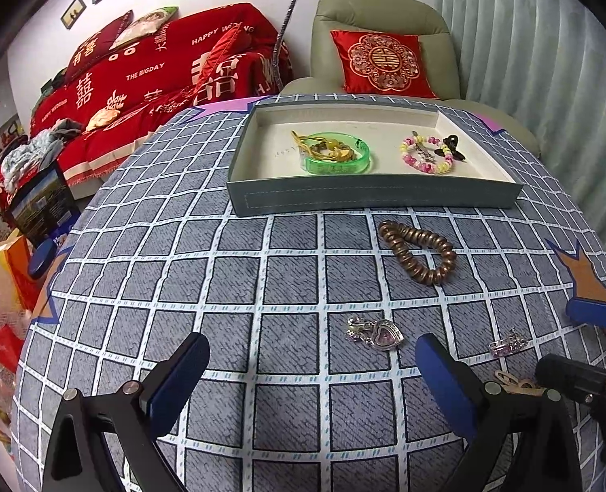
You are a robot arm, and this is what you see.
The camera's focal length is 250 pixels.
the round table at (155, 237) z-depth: 19.8 cm
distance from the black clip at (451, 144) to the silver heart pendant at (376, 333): 26.1 cm
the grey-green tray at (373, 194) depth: 19.2 cm
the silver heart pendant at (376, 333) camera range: 13.3 cm
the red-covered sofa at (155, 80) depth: 110.6 cm
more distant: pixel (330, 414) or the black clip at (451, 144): the black clip at (451, 144)
